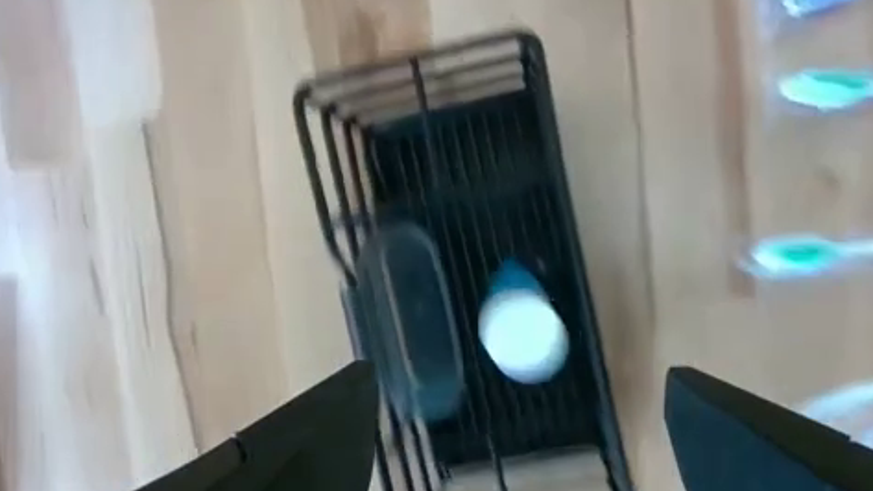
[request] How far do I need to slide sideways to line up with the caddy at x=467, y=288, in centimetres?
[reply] Estimate: 1.1 cm left.
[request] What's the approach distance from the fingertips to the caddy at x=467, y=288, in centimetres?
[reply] Approximately 19.0 cm.
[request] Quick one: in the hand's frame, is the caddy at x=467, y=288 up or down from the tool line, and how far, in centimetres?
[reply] Move the gripper 5.1 cm down.
